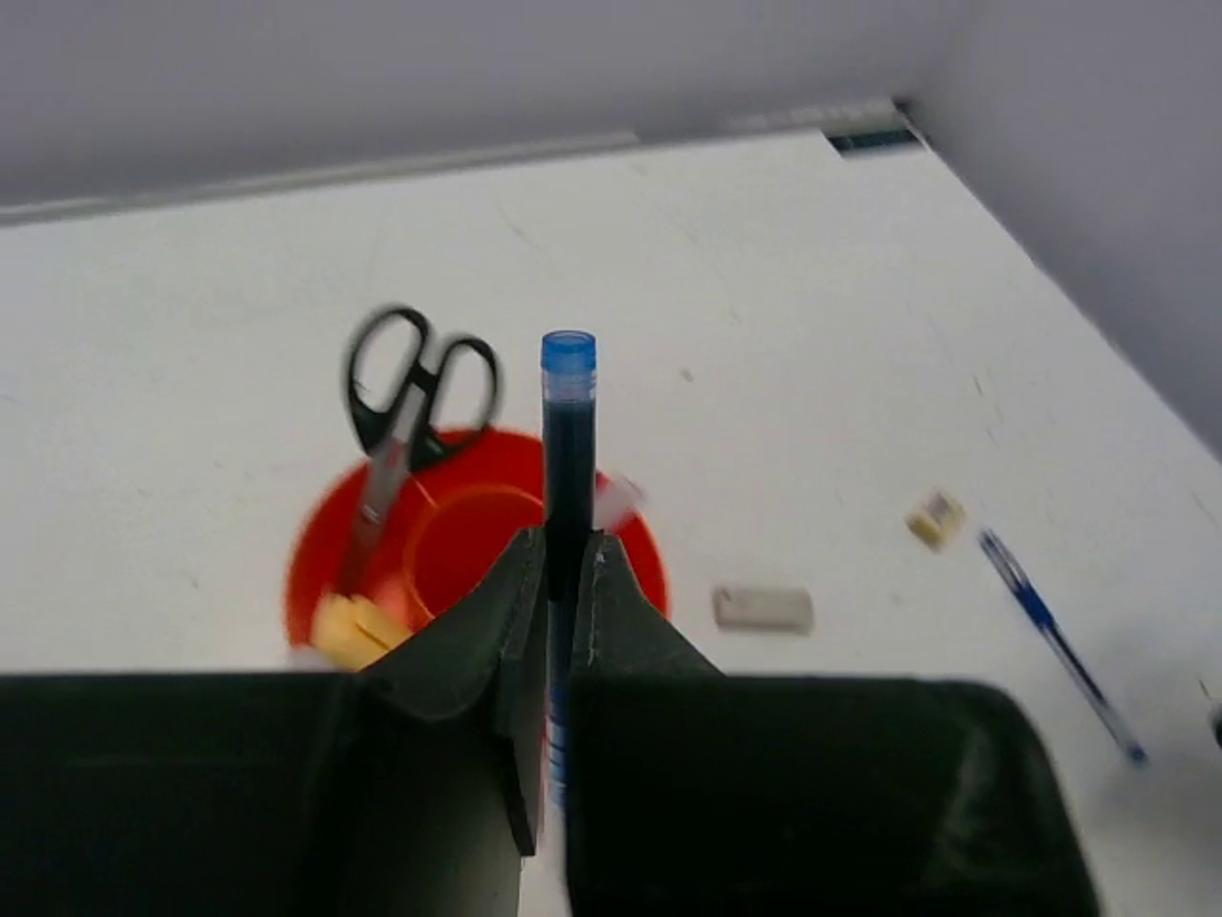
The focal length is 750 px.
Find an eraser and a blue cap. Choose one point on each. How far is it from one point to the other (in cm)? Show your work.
Eraser: pixel (762, 608), depth ≈ 41.4 cm
Blue cap: pixel (569, 352), depth ≈ 12.9 cm
Difference in the image plane ≈ 13.8 cm
Depth difference = 41.4 - 12.9 = 28.5 cm
Total distance = sqrt(difference in the image plane^2 + depth difference^2) = sqrt(13.8^2 + 28.5^2) = 31.7 cm
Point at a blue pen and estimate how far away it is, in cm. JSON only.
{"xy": [1053, 642], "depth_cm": 45.1}
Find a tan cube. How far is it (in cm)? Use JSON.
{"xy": [934, 520], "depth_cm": 46.8}
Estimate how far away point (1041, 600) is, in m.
0.466
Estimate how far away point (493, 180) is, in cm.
55.3
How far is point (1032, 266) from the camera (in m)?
0.656
